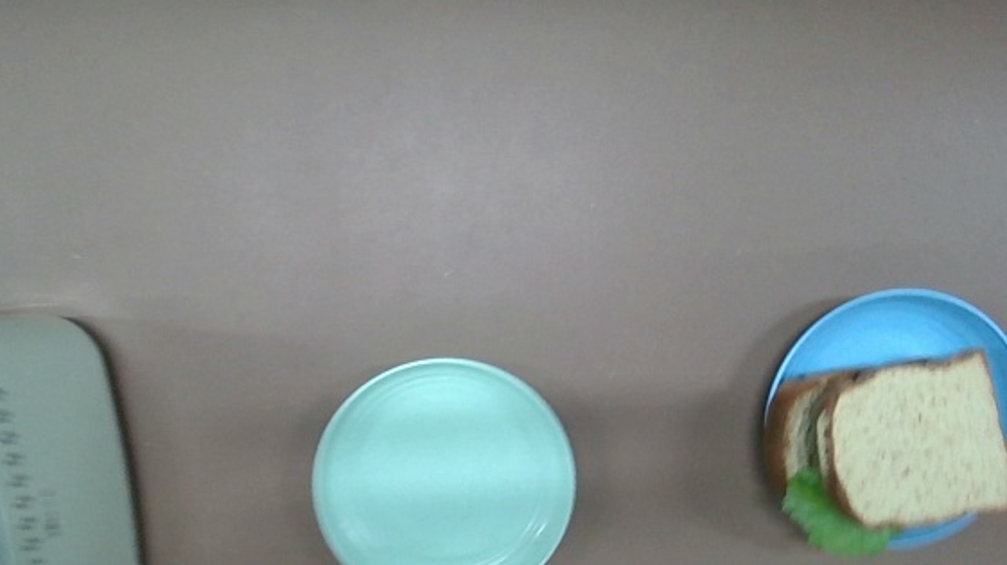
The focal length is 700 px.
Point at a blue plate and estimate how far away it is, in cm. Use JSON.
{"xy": [442, 467], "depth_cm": 54.8}
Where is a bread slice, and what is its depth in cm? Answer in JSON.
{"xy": [912, 452], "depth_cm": 47.6}
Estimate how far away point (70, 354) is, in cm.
49.3
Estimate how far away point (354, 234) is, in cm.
53.0
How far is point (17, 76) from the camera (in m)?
0.519
